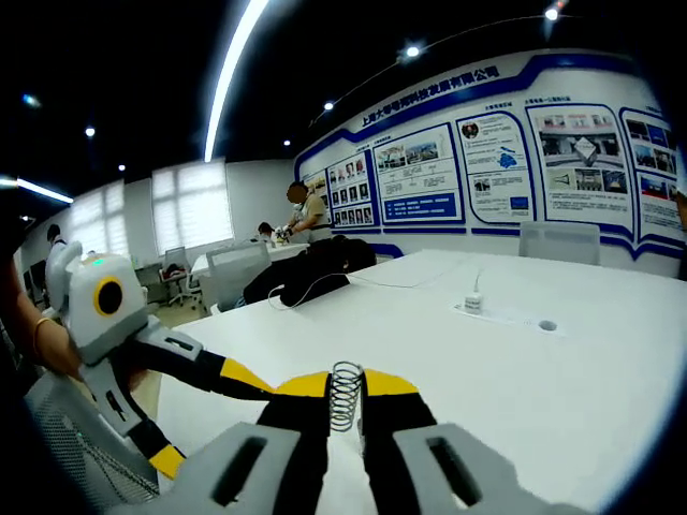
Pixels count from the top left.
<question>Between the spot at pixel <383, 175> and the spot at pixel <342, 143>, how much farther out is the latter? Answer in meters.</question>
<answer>0.45</answer>
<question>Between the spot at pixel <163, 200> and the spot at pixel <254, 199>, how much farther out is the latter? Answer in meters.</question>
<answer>1.15</answer>
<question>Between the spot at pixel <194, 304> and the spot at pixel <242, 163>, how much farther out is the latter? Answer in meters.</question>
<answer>0.92</answer>
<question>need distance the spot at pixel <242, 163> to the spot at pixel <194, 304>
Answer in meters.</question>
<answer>2.92</answer>
